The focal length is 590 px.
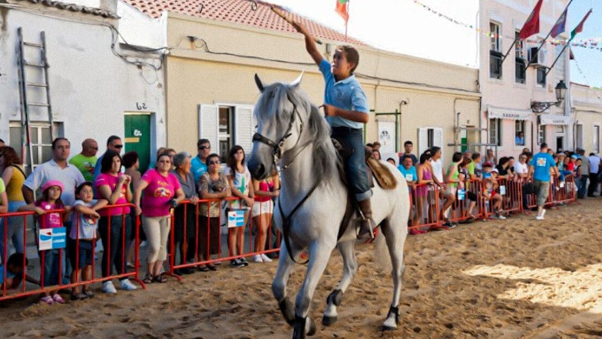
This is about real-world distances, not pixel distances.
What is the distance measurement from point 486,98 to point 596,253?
1223cm

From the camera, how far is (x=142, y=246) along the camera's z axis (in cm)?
973

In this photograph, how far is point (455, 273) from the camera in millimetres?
8079

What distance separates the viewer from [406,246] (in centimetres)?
1019

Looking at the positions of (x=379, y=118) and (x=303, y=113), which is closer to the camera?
(x=303, y=113)

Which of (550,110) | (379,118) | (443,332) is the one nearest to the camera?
(443,332)

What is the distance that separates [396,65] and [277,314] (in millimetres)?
12647

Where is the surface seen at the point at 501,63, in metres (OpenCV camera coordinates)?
(7.28, -3.85, 21.58)

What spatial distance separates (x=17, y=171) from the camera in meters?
7.30

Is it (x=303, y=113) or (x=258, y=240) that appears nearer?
(x=303, y=113)

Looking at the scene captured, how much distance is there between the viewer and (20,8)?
9.47 metres

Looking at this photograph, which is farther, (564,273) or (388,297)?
(564,273)

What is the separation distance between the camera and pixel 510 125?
22.3 m

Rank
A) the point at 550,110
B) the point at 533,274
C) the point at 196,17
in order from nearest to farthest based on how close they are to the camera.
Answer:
1. the point at 533,274
2. the point at 196,17
3. the point at 550,110

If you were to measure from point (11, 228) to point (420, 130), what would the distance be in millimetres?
13375

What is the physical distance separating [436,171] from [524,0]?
13650 mm

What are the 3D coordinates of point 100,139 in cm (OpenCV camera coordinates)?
(-355, -52, 1050)

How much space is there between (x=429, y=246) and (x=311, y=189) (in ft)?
20.0

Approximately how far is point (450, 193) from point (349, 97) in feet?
27.0

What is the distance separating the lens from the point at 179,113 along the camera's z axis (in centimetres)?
1170

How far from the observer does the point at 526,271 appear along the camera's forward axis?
8268 mm

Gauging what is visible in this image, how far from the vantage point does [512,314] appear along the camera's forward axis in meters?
6.02

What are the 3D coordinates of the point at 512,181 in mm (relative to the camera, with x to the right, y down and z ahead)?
(5309, 303, 14927)
